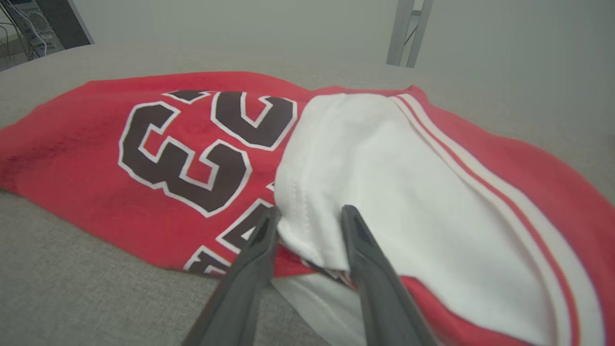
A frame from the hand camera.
Given the point at (509, 281) and the point at (121, 177), return the one farther from the camera.
the point at (121, 177)
Given the point at (493, 25) and the point at (222, 146), return the one farther from the camera.
the point at (493, 25)
Given the point at (335, 301) and the point at (386, 83), return the one farther from the camera.
the point at (386, 83)
